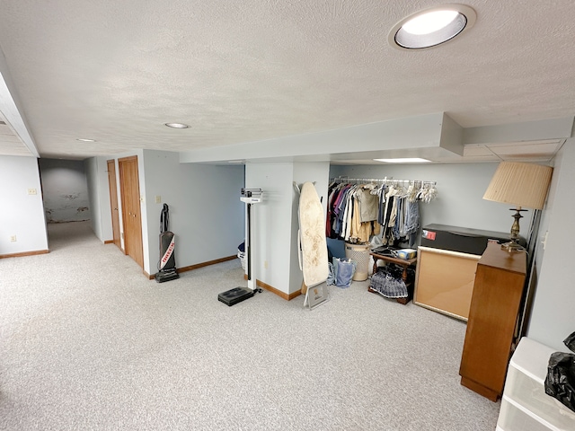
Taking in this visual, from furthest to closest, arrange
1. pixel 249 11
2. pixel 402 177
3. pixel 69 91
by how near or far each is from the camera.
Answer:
pixel 402 177, pixel 69 91, pixel 249 11

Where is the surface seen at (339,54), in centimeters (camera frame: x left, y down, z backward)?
(-16, -51, -80)

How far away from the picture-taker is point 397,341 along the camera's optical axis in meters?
2.59

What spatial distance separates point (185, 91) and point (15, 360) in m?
2.81

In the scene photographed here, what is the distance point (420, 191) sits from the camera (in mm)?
3482

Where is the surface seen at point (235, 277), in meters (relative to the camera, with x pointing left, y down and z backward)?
(0.84, 1.02, -4.11)

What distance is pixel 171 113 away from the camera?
1.59 meters

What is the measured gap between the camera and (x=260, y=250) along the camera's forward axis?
378 centimetres

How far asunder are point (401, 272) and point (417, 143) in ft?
8.41

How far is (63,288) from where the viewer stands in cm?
353

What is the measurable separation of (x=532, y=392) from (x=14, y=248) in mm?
7372

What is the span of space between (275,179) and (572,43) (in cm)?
286

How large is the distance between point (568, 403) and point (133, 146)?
14.5 ft

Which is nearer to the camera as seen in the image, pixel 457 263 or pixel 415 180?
pixel 457 263

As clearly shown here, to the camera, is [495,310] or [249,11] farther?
[495,310]

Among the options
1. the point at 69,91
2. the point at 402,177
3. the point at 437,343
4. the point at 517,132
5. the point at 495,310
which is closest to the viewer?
the point at 69,91

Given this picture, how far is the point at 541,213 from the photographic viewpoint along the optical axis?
2.33 metres

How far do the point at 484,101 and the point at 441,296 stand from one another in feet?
8.69

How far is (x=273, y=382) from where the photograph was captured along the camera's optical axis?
2027mm

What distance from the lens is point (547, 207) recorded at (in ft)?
6.02

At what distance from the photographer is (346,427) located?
1.67 m

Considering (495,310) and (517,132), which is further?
(495,310)

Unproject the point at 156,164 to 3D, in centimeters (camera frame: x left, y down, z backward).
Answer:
(196, -76, -379)
